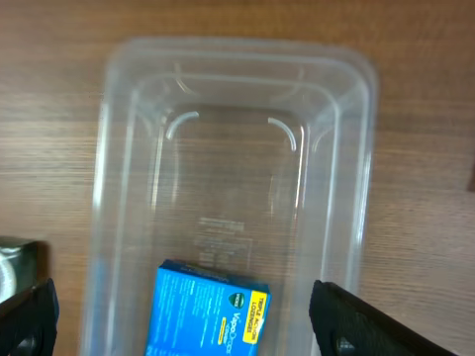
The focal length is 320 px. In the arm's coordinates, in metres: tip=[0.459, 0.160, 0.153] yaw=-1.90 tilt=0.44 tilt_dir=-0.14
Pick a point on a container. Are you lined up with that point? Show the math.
Container: pixel (237, 117)
Where the gripper would land: (211, 222)
Error right in the picture ≈ 0.022 m
Error up in the picture ≈ 0.082 m
Picture right, in the arm's axes = (cos(yaw), sin(yaw)) = (cos(-1.90), sin(-1.90)) = (-0.323, -0.946)
Picture up, in the arm's axes = (-sin(yaw), cos(yaw)) = (0.946, -0.323)
Move = error right * picture right + error up * picture up = 0.022 * (-0.323, -0.946) + 0.082 * (0.946, -0.323) = (0.070, -0.047) m
New position = tip + move = (0.459, 0.160) + (0.070, -0.047) = (0.529, 0.113) m
Length of the move = sqrt(0.070^2 + (-0.047)^2) = 0.084 m
Lined up (within 0.02 m)? 0.084 >= 0.02, so no
